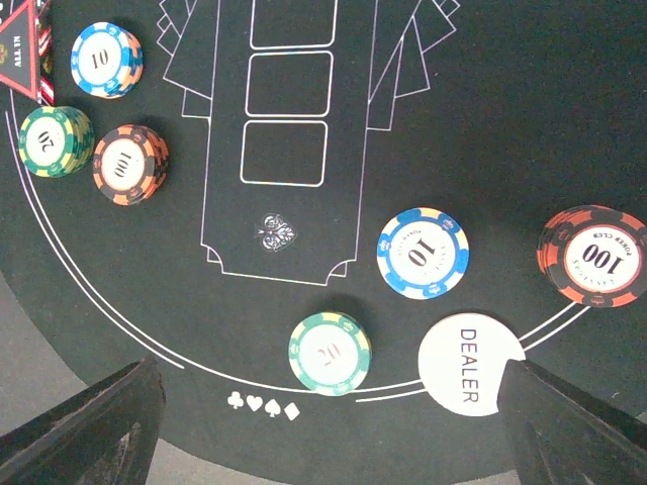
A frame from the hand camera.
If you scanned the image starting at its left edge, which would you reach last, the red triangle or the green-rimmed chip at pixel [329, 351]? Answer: the green-rimmed chip
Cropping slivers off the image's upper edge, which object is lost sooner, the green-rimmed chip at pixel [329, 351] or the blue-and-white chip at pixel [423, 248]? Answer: the blue-and-white chip
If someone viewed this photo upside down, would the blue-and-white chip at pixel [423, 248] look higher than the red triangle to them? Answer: yes
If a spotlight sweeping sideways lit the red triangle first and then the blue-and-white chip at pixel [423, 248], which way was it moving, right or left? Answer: right
